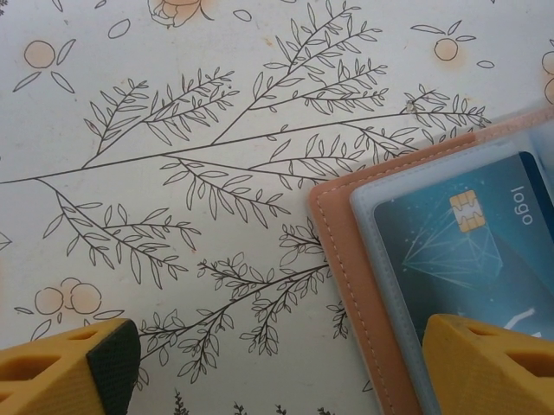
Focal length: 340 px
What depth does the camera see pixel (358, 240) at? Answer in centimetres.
10.4 cm

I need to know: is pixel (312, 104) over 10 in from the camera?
no

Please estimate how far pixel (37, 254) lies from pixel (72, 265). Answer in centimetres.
1.1 cm

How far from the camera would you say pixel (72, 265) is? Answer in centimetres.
10.2 cm

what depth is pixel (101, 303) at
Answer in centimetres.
10.2 cm

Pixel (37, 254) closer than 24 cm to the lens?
yes

